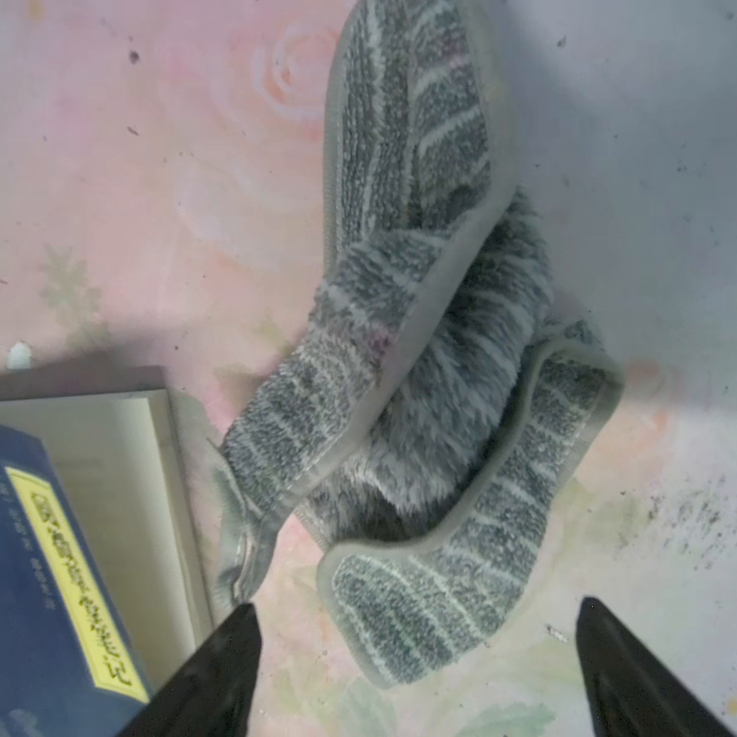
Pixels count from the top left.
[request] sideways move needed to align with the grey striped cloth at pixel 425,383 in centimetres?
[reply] 0.5 right
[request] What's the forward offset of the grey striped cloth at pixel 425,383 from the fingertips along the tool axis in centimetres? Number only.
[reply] 3.5
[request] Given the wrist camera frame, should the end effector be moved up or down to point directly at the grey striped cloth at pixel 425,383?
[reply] up
